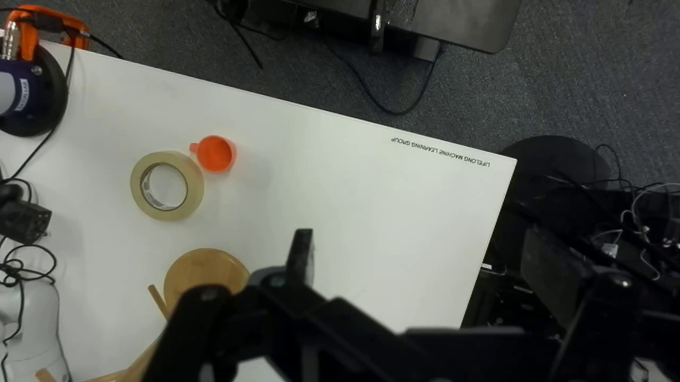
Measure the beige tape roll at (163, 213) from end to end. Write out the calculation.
Real size ~ 11.9 cm
Edges: (130, 186), (203, 186)
Size in the image = 203 - 130 = 73 px
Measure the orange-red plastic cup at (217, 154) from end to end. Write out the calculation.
Real size ~ 6.3 cm
Edges: (205, 137), (228, 170)
Size in the image = sqrt((228 - 205)**2 + (170 - 137)**2) = 40 px
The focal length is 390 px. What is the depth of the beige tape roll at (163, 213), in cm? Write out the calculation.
Depth = focal length * real size / size in the image = 390 * 11.9 / 73 = 63.6 cm
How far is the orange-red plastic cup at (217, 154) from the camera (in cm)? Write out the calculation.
Depth = focal length * real size / size in the image = 390 * 6.3 / 40 = 61.4 cm
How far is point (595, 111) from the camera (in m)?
1.30
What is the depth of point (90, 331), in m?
0.70
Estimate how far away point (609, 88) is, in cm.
127.7
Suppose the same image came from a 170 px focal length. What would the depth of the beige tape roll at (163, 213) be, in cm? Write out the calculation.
Depth = focal length * real size / size in the image = 170 * 11.9 / 73 = 27.7 cm
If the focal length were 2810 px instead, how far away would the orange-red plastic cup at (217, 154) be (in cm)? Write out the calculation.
Depth = focal length * real size / size in the image = 2810 * 6.3 / 40 = 442.6 cm
